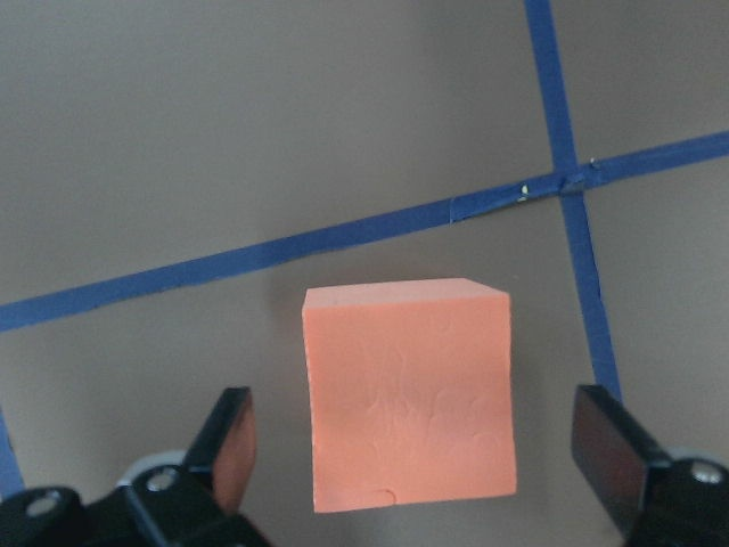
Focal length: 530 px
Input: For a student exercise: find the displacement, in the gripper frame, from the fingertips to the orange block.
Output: 0.001 m to the left, 0.013 m up and 0.001 m forward in the hand's frame.
